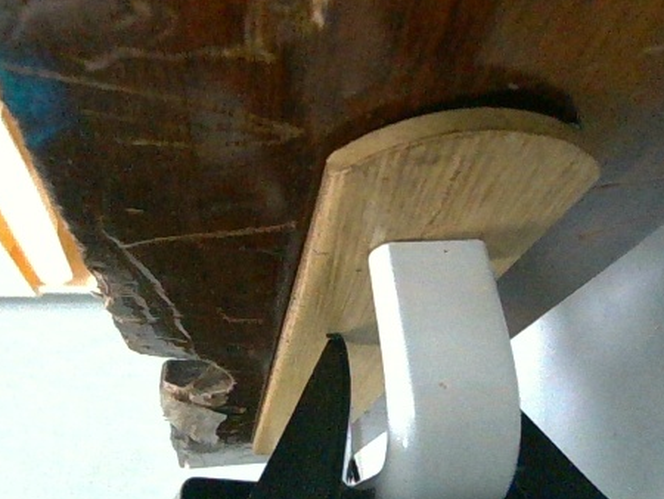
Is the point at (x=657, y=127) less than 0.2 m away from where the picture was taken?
Yes
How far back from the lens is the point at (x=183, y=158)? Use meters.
0.063 m
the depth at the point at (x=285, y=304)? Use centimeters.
9.6 cm
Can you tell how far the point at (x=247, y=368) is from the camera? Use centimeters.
12.7 cm
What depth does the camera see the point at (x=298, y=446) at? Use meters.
0.072 m
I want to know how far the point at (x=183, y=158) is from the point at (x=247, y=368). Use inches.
2.9 in
